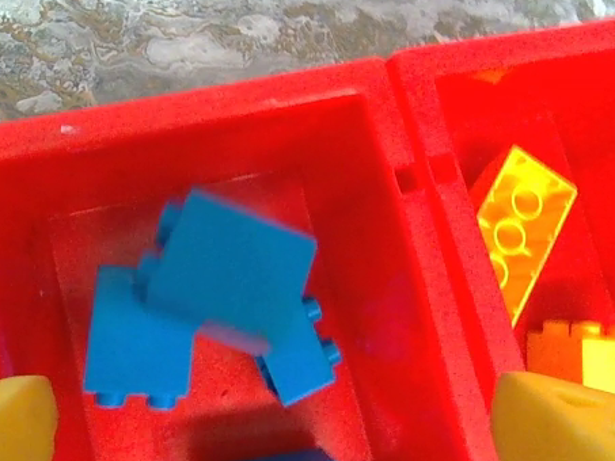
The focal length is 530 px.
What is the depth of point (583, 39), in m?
0.154
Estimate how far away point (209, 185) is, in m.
0.205
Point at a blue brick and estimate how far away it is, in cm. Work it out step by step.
Location: (231, 269)
Endpoints: (204, 323), (249, 215)
Apparent size = √((249 − 204)² + (323 − 215)²) = 117 px
Actual size ≈ 3.2 cm
Depth = focal length × actual size ÷ apparent size = 530 × 3.2 ÷ 117 = 14.5 cm
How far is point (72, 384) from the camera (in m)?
0.178
